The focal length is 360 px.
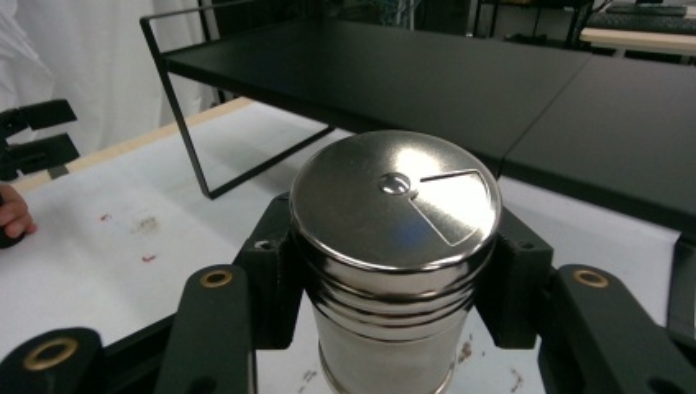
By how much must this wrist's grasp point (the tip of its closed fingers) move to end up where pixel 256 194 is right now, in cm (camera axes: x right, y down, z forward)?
(-10.9, -0.8, 28.1)

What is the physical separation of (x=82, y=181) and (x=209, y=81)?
0.881 ft

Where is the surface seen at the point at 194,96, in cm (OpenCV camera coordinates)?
(-73.5, -48.0, 170.7)

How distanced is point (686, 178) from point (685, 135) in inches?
1.74

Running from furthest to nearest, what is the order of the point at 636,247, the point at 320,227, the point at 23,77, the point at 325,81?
the point at 23,77 > the point at 636,247 > the point at 325,81 > the point at 320,227

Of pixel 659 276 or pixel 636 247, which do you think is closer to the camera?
pixel 659 276

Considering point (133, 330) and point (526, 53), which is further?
point (526, 53)

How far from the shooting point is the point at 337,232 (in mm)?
63

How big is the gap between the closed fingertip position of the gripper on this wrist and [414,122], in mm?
92

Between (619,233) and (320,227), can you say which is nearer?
(320,227)

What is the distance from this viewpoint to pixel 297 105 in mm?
227

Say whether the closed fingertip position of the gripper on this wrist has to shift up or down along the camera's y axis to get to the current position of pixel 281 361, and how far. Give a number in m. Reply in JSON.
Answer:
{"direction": "down", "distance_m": 0.105}

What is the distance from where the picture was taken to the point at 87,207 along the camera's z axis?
1.269 ft

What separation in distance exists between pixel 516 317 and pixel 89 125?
5.975 feet

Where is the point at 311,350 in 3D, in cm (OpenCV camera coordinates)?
(-2.5, 10.6, 24.3)

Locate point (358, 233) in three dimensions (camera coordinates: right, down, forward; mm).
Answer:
(2, 7, 63)

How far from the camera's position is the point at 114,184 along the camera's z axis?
42.2cm

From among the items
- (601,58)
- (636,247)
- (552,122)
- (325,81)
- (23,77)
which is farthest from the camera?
(23,77)

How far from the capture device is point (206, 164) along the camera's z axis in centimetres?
44.9

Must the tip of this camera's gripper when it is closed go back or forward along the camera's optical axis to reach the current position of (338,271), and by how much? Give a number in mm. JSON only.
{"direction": "back", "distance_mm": 52}

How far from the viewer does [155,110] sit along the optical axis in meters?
1.616

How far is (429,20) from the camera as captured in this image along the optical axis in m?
2.187

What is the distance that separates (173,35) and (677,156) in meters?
1.813

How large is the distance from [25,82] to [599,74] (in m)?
1.695

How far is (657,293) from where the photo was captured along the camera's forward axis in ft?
0.881

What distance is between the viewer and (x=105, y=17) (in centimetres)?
137.1

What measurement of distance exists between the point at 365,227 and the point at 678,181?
14.7 cm
